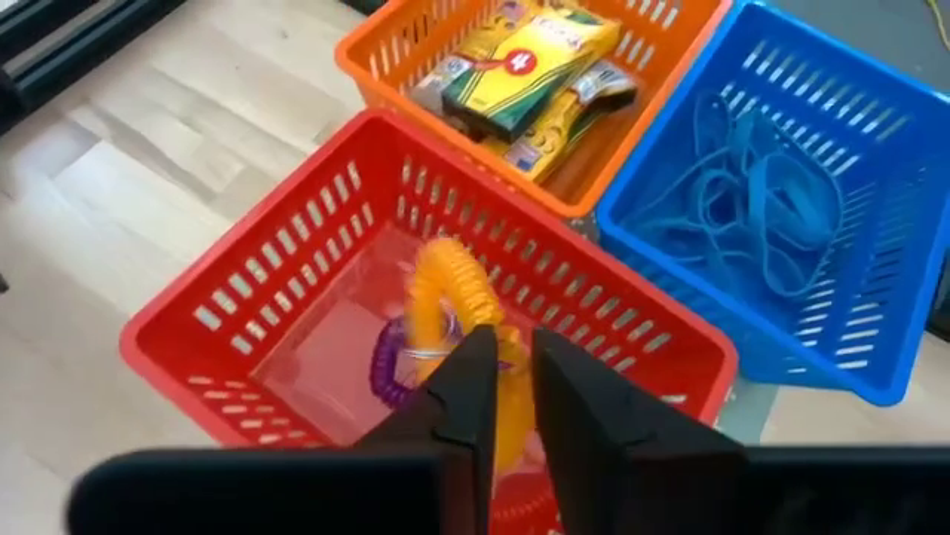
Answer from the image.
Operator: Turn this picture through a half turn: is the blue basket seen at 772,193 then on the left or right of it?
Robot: left
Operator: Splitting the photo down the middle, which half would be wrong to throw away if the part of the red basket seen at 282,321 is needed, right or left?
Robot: left
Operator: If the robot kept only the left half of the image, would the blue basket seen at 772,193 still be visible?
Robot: no
